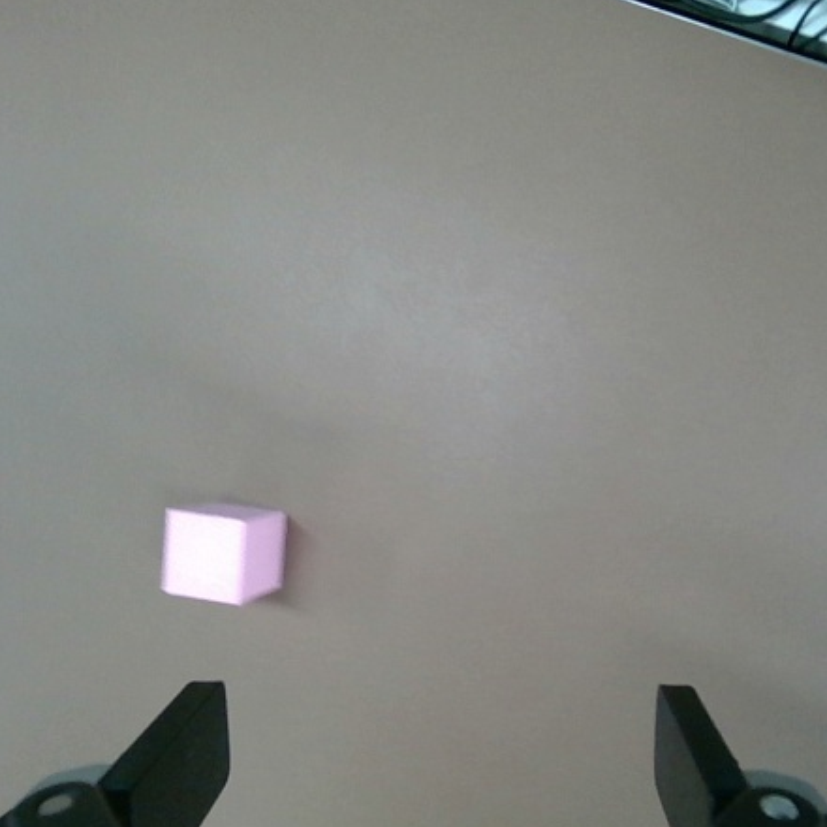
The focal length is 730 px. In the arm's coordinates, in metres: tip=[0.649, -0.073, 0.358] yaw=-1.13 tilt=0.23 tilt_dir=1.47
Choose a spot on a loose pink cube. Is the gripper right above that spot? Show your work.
Loose pink cube: at (220, 551)
Spot straight below the gripper: (574, 551)
Offset right in the image: about -0.243 m
Offset up in the image: about 0.005 m
Image right, in the arm's axes = (cos(yaw), sin(yaw)) = (cos(-1.13), sin(-1.13)) = (0.427, -0.904)
Image up, in the arm's axes = (-sin(yaw), cos(yaw)) = (0.904, 0.427)
Move = offset right * image right + offset up * image up = -0.243 * (0.427, -0.904) + 0.005 * (0.904, 0.427) = (-0.099, 0.222) m
Goal = tip + move = (0.649, -0.073) + (-0.099, 0.222) = (0.550, 0.149) m
Distance to move = sqrt((-0.099)^2 + 0.222^2) = 0.243 m
Lined up (within 0.02 m)? 0.243 >= 0.02, so no
